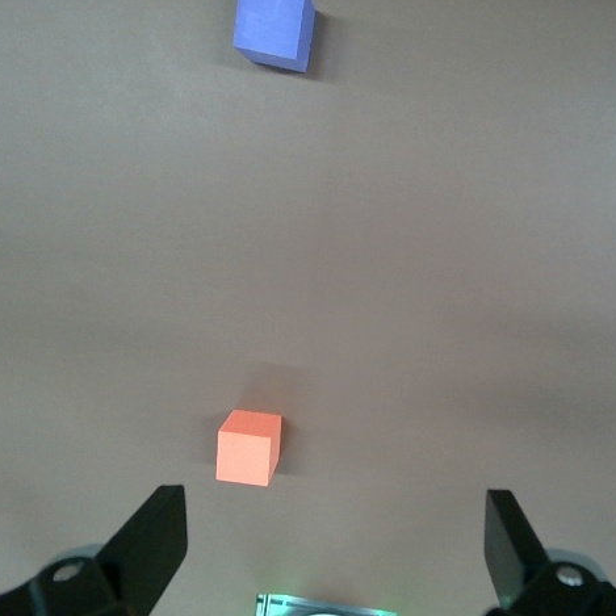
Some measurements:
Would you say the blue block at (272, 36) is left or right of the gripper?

left

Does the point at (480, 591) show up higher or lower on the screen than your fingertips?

lower

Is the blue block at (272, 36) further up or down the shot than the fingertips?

up

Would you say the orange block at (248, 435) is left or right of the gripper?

left

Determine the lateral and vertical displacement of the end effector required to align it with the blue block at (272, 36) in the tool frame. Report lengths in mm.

left 79 mm and up 277 mm

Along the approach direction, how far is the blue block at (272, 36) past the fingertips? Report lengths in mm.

333 mm

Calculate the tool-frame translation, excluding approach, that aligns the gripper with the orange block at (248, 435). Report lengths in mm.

left 126 mm and down 124 mm

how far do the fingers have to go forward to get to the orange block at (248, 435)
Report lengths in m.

0.396 m

